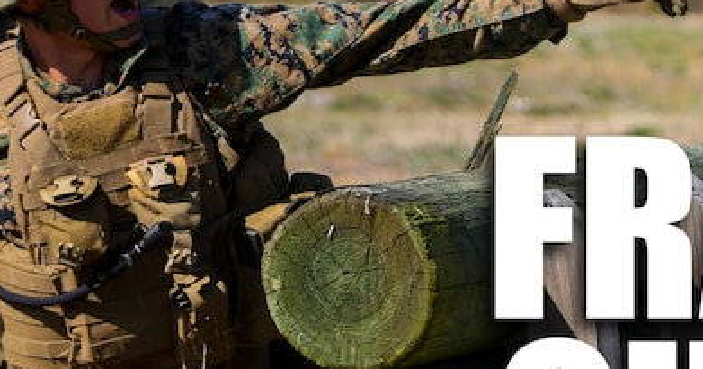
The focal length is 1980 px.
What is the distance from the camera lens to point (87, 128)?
4.40m

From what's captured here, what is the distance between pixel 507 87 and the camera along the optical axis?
4429 millimetres

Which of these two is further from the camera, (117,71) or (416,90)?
(416,90)

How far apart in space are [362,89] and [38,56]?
13253 millimetres

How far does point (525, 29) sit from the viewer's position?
434cm

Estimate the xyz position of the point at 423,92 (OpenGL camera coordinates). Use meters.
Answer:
(0.64, 0.81, -17.56)

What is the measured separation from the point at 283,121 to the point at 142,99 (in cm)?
1105

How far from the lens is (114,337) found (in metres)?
4.44

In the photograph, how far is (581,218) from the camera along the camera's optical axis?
4.26m

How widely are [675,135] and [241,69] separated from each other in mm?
10805

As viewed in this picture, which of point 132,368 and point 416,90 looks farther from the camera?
point 416,90

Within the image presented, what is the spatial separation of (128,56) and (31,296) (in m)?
0.59

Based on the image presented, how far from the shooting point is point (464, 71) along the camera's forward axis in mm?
19187

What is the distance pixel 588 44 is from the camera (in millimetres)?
21118

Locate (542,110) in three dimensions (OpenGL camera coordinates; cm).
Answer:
(159, 62, -1658)

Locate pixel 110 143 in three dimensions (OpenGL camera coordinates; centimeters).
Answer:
(-54, 9, -441)

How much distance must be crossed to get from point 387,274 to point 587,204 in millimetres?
553

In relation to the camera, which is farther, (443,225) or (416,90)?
(416,90)

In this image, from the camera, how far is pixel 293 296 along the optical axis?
4091 mm

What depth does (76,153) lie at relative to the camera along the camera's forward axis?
4.41 metres

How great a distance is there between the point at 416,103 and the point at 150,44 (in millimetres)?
12668
